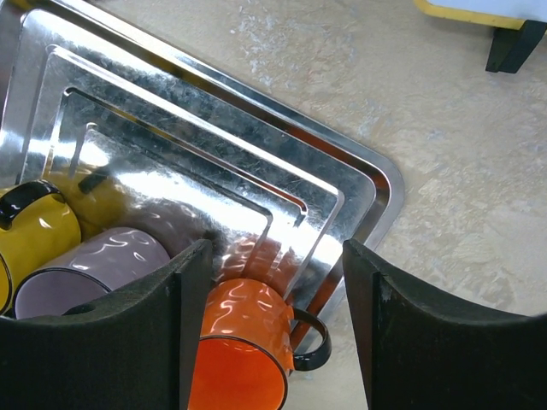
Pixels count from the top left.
Checking: how far is the spot at pixel (534, 178) from my camera right now? [cm] Digits only. 26.1
What's the camera depth reading for the spot at pixel (425, 120)? [cm] Digits only. 25.4
Where along the depth axis is the spot at pixel (207, 254), counting from the camera? [cm] Digits only. 13.9
Roughly how far is the spot at pixel (534, 178) from the spot at pixel (207, 254) in the actual scene? [cm] Digits only. 26.4
Measure the spot at pixel (436, 27) to the spot at pixel (157, 293), straight line. [cm] Digits only. 25.4
Estimate how far from the lens the spot at pixel (438, 268) is. [cm] Digits only. 29.2
